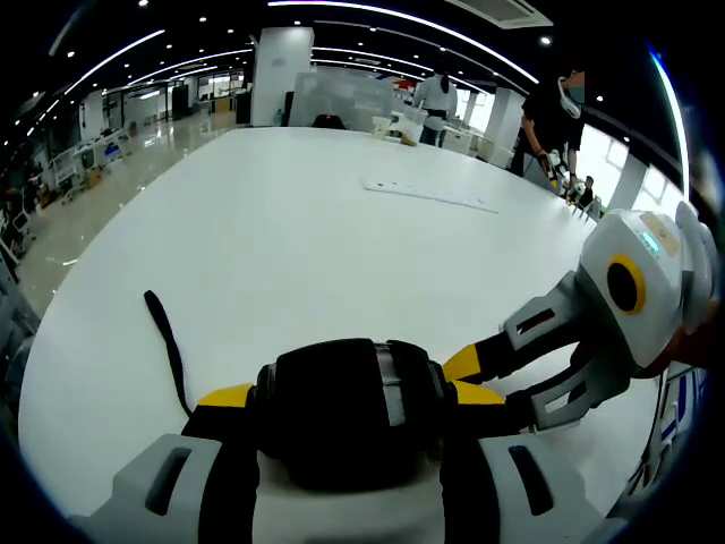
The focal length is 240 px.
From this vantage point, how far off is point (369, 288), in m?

Maybe 0.229 m.

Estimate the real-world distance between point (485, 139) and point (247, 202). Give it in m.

Straight line: 6.169 m.

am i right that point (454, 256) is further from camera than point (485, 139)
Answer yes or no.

no

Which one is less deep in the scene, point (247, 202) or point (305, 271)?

Point (305, 271), I think.

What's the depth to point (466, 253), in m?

Roughly 0.306 m from the viewpoint.

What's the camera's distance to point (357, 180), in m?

Its depth is about 0.427 m.

